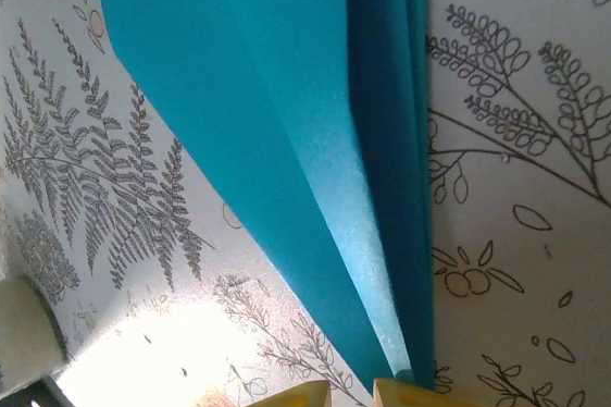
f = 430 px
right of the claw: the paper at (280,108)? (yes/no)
No.
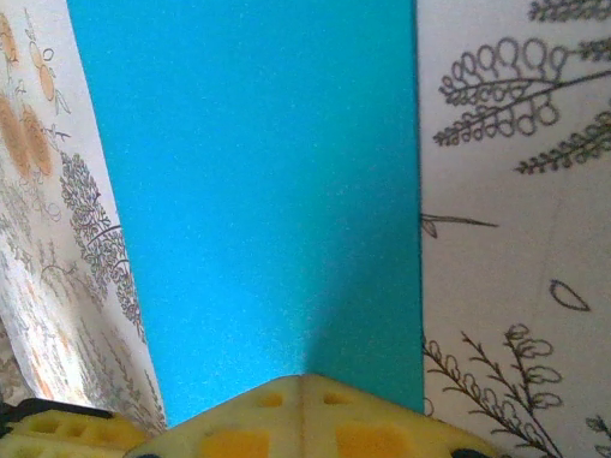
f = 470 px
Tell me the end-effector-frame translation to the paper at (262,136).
Head 0 in to the left, 2 in up and 0 in forward.
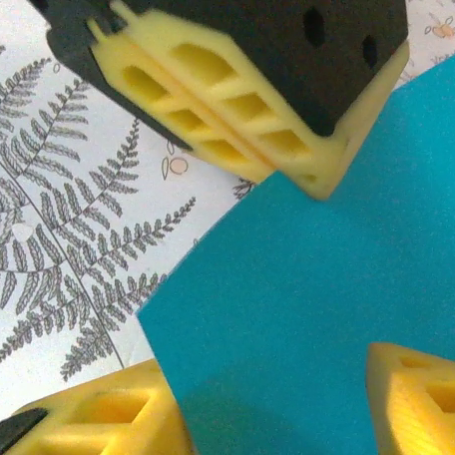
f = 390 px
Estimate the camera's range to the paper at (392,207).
Roughly 5 in from the viewpoint.
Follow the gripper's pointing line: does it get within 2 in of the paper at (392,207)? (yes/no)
Yes.
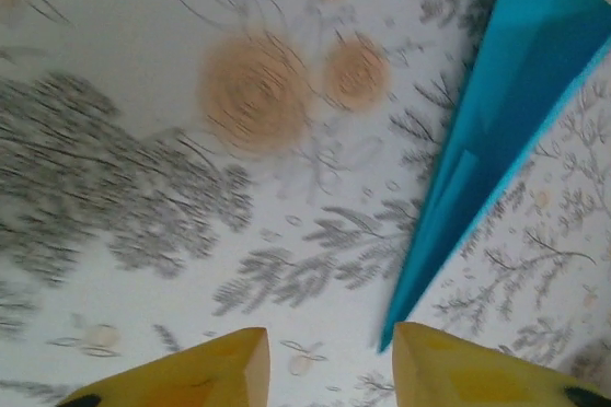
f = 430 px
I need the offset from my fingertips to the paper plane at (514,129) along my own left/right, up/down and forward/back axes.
Head 3 in to the right, 0 in up and 5 in forward.
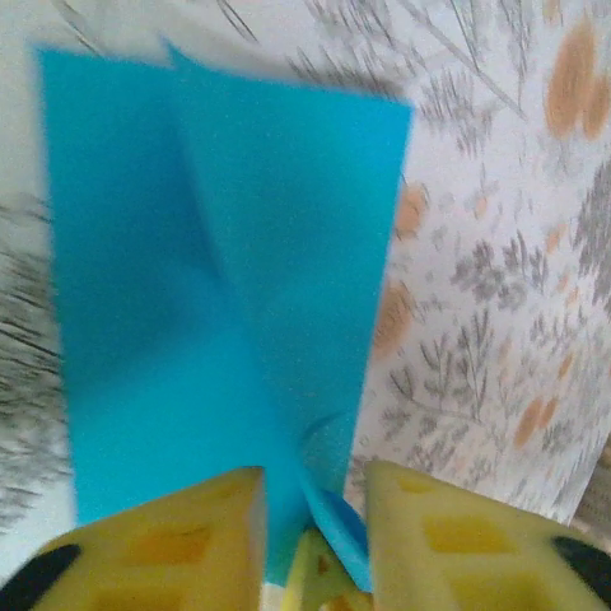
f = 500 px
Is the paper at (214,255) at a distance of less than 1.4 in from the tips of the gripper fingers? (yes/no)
No.
